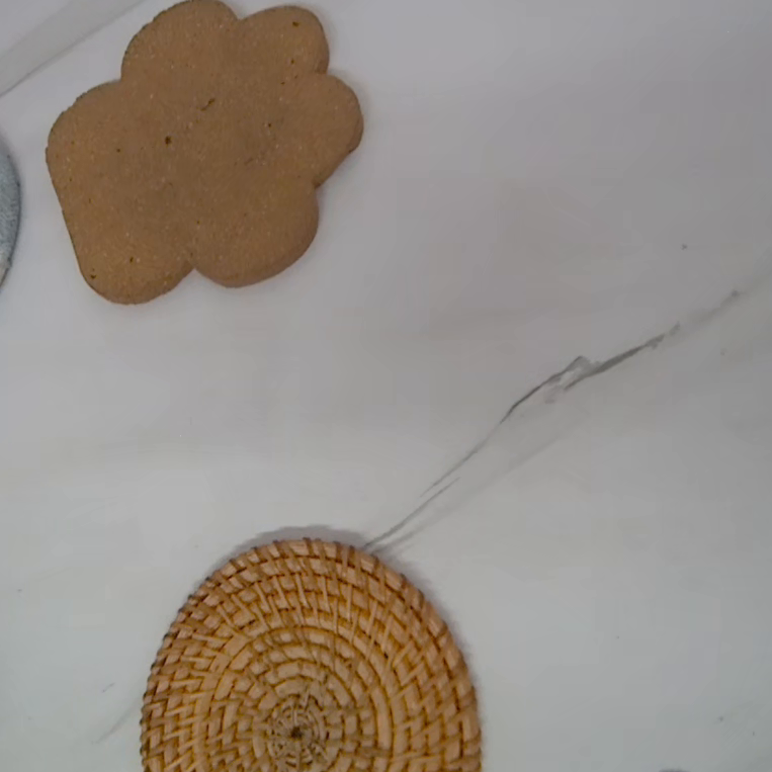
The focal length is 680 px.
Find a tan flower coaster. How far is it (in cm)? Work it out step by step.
Pixel: (193, 155)
Opposite edges: (56, 190), (357, 101)
Span in pixels = sqrt((357 - 56)**2 + (190 - 101)**2) = 314 px
Real span ~ 12.1 cm
Distance from the camera = focal length * real span / span in pixels = 680 * 12.1 / 314 = 26.2 cm
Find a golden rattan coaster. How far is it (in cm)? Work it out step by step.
Pixel: (308, 699)
Opposite edges: (142, 737), (479, 737)
Span in pixels = 479 - 142 = 337 px
Real span ~ 10.7 cm
Distance from the camera = focal length * real span / span in pixels = 680 * 10.7 / 337 = 21.6 cm
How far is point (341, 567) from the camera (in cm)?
21.7
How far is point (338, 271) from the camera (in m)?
0.242
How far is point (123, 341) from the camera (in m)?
0.255
